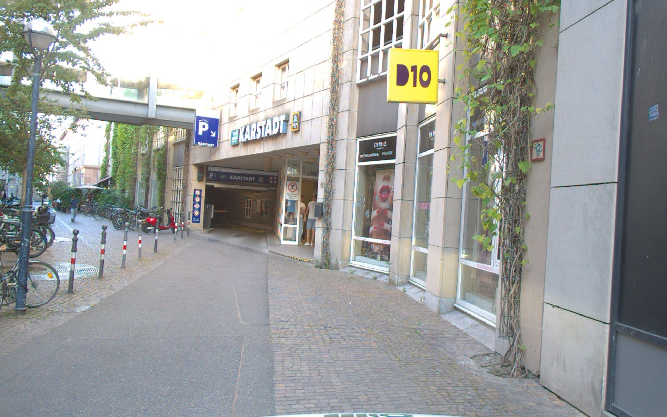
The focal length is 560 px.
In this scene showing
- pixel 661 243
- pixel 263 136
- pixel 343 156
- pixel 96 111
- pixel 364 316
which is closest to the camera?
pixel 661 243

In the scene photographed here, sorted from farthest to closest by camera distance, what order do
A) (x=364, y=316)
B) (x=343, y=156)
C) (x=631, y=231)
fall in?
(x=343, y=156)
(x=364, y=316)
(x=631, y=231)

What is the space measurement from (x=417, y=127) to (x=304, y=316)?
5268mm

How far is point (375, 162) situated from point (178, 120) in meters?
13.9

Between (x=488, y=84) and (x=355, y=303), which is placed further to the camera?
(x=355, y=303)

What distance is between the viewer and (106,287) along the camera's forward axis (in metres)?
10.7

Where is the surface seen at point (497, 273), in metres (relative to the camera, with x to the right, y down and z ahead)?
(2.19, 0.90, 7.75)

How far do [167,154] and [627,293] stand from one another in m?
31.6

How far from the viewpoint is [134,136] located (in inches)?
1642

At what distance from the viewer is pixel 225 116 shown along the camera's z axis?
23609 millimetres

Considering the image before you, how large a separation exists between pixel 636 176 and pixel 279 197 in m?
22.6

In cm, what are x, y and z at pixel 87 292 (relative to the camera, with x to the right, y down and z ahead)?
(-448, 148, 999)

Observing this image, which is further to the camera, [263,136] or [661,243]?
[263,136]

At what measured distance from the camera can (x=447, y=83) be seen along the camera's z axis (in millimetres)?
9024

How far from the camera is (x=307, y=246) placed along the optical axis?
66.9 feet

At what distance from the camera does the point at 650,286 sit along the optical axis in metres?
3.85

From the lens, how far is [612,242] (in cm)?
426

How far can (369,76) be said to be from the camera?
1401 cm

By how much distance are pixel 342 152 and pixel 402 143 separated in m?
2.94

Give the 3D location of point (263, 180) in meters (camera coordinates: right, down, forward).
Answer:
(-3.88, -1.20, 28.68)

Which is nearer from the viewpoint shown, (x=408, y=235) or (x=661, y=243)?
(x=661, y=243)

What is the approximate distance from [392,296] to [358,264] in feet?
12.8

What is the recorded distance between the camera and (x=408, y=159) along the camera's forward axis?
38.5 feet
